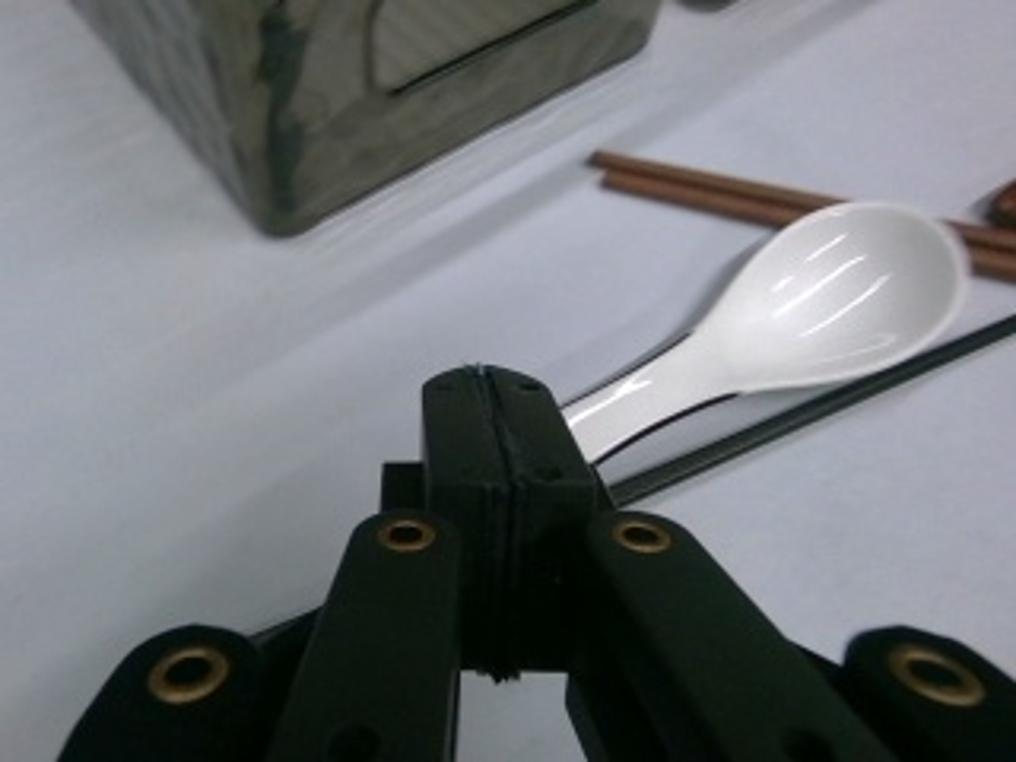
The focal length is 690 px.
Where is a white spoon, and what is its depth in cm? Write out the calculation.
Pixel: (846, 293)
Edges: (581, 397), (959, 246)
Size in the image = sqrt((959 - 581)^2 + (397 - 246)^2) = 407 px
Physical size: about 10.0 cm
Distance from the camera = focal length * physical size / size in the image = 690 * 10.0 / 407 = 17.0 cm
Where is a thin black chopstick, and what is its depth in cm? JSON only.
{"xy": [658, 477], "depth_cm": 16.0}
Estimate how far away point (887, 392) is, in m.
0.172
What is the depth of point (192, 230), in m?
0.193
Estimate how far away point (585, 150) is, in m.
0.210
